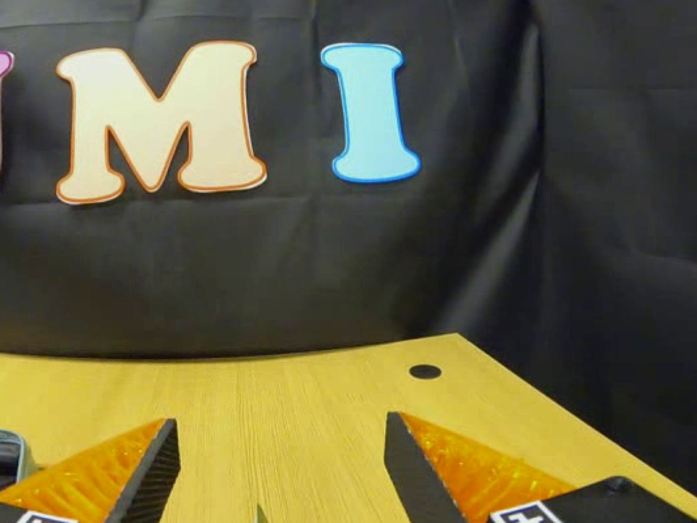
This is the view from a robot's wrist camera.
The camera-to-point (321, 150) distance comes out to 0.73 metres.
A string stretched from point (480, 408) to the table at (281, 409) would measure 0.30 metres.
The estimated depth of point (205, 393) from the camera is 0.61 metres.
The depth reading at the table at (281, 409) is 0.59 metres.
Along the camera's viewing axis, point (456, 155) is 0.81 metres out.
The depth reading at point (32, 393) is 0.51 metres.
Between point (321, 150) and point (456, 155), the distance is 0.28 metres.
